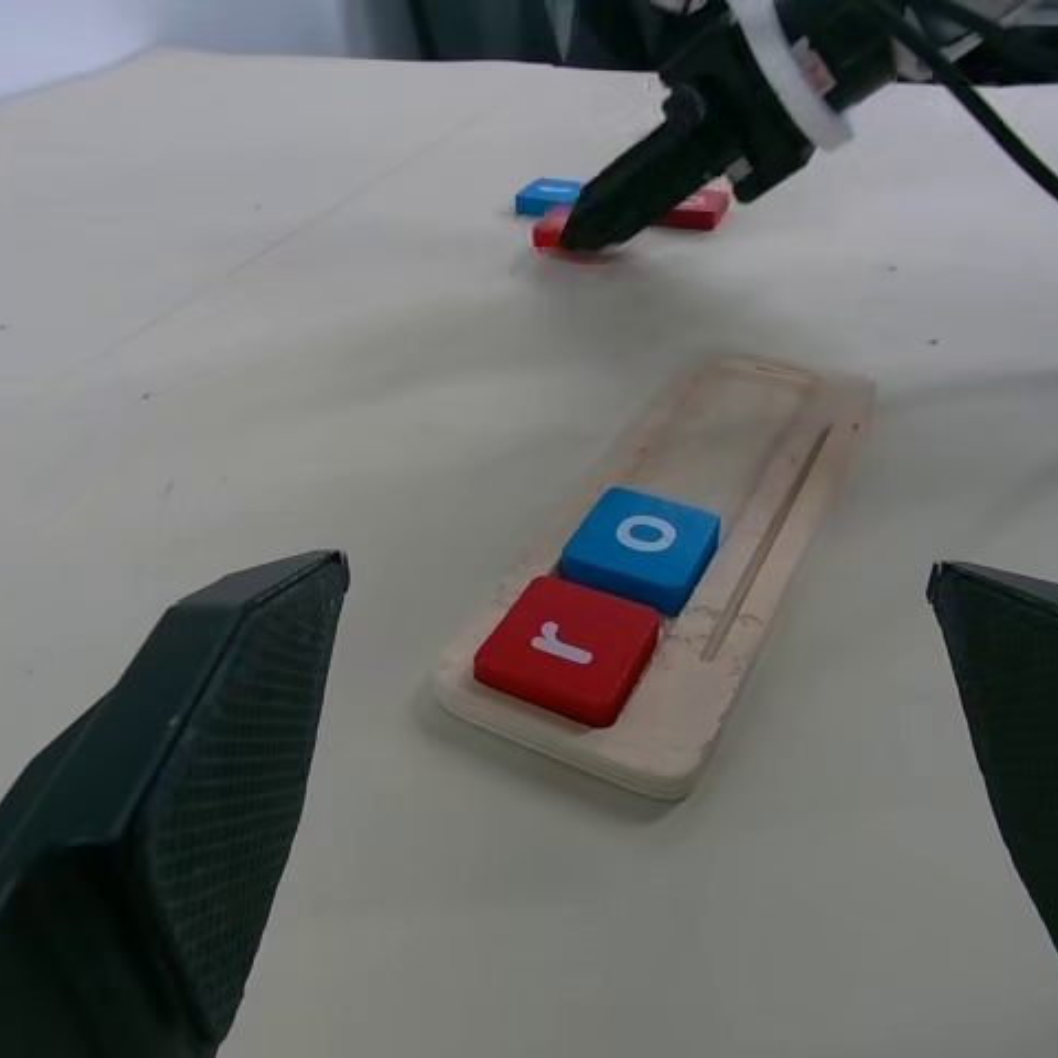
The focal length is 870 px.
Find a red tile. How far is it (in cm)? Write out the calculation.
Location: (567, 651)
Opposite edges: (502, 619), (639, 675)
Apparent size = √((639 − 502)² + (675 − 619)²) = 148 px
Real size ≈ 3.4 cm
Depth = focal length × real size ÷ apparent size = 870 × 3.4 ÷ 148 = 20.0 cm
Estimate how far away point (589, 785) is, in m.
0.187
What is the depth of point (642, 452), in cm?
27.2
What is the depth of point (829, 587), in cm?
23.5
